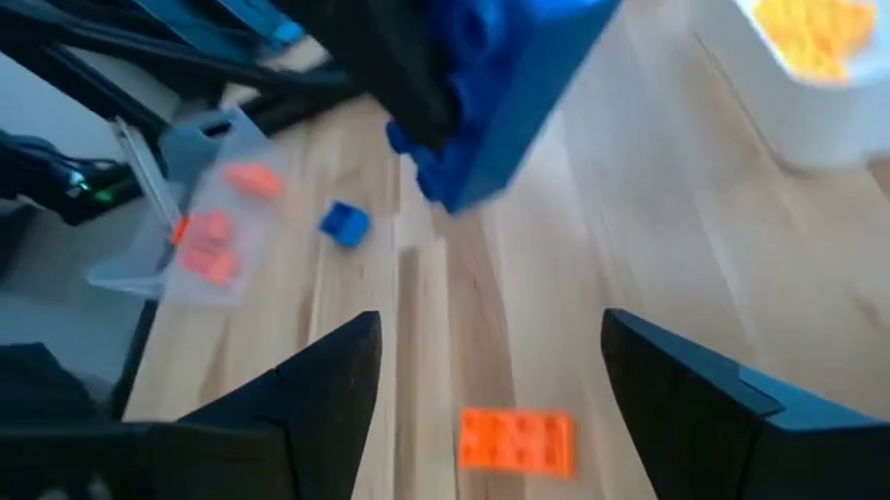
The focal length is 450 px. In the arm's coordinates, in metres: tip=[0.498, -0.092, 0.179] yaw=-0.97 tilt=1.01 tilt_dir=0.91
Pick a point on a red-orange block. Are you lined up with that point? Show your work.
Red-orange block: pixel (515, 442)
Where the gripper would land if lowered vertically: (615, 447)
Gap right in the picture ~ -0.051 m
Gap up in the picture ~ 0.003 m
Picture right, in the arm's axes = (cos(yaw), sin(yaw)) = (cos(-0.97), sin(-0.97)) = (0.565, -0.825)
Picture up, in the arm's axes = (-sin(yaw), cos(yaw)) = (0.825, 0.565)
Move = gap right * picture right + gap up * picture up = -0.051 * (0.565, -0.825) + 0.003 * (0.825, 0.565) = (-0.026, 0.044) m
Goal = tip + move = (0.498, -0.092) + (-0.026, 0.044) = (0.472, -0.048) m
Length of the move = sqrt((-0.026)**2 + 0.044**2) = 0.051 m
Lined up (within 0.02 m)? 0.051 >= 0.02, so no
